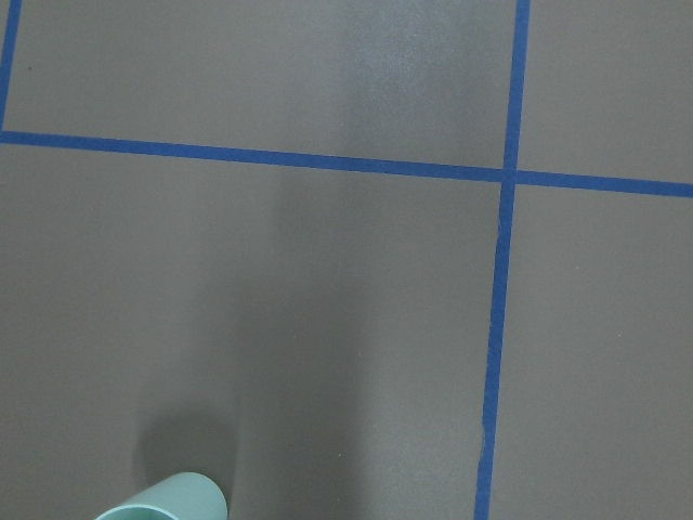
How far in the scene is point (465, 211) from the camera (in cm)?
36.8

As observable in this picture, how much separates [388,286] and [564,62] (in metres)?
0.212

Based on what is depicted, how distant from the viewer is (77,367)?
378 mm

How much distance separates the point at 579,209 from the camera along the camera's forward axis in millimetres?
363

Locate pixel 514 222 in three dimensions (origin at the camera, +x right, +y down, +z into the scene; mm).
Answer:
(123, -26, 366)

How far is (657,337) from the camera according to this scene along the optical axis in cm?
35.4

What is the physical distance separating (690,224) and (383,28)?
0.875 feet

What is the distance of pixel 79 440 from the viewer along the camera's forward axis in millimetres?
374

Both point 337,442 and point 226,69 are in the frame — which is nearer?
point 337,442

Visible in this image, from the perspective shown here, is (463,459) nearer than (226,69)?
Yes

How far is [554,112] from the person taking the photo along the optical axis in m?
0.369

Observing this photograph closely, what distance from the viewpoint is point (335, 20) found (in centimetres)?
38.4

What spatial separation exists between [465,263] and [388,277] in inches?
2.25

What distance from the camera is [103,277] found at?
0.382 meters

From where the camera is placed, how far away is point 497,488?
35.4 centimetres

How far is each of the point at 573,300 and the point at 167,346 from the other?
11.83 inches

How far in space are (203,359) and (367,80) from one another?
244 mm

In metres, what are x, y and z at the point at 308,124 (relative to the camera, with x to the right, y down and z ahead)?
(-0.029, -0.102, 0.380)

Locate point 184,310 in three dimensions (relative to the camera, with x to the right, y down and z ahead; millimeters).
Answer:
(-122, 39, 376)

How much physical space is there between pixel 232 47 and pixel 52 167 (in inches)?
6.67
